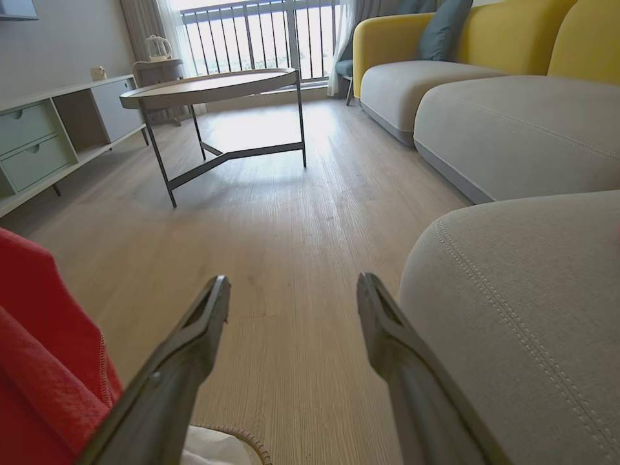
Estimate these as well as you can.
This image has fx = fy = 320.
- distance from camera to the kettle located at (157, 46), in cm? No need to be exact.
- Approximately 277cm.
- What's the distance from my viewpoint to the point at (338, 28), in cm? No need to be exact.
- About 316cm from the camera.
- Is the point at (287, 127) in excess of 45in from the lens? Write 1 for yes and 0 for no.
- 1
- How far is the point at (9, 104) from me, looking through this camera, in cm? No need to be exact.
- The camera is 119cm from the point at (9, 104).
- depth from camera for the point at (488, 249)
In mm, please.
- Estimated at 373mm.
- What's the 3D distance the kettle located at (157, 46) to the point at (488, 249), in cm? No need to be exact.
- That's roughly 335cm.
